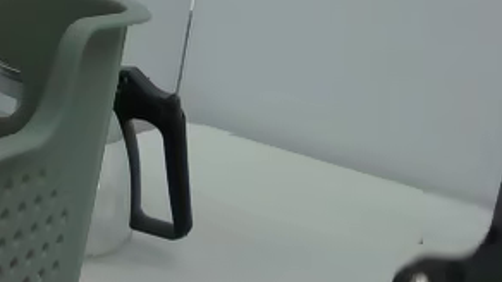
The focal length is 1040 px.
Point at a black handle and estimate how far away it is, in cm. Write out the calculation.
Location: (140, 98)
Endpoints: (147, 78), (160, 235)
Span in pixels = √((160 − 147)² + (235 − 78)²) = 158 px
True span ≈ 10.3 cm
Distance = focal length × true span / span in pixels = 1040 × 10.3 / 158 = 67.8 cm
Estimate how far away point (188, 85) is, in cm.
105.4
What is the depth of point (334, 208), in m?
0.856
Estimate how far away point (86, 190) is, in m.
0.395
